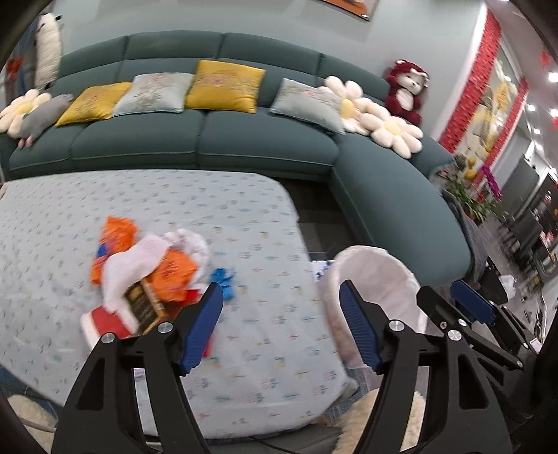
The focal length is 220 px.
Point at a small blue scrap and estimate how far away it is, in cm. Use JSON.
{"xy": [223, 279], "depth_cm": 33.7}
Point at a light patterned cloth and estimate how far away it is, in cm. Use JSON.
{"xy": [244, 224], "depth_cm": 45.5}
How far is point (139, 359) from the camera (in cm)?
6.4
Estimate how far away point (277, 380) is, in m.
0.256
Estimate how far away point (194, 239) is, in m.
0.344
